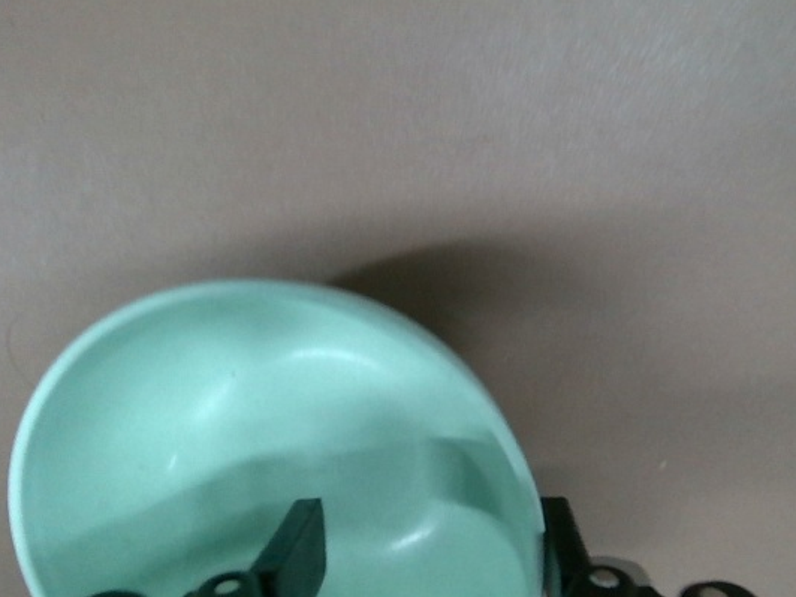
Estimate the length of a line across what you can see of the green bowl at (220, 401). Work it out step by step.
Physical size ≈ 12.3 cm
Edges: (13, 466), (533, 483)
Size in the image = √((533 − 13)² + (483 − 466)²) = 520 px
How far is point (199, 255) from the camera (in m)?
0.175
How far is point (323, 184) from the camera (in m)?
0.167
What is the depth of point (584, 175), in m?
0.161
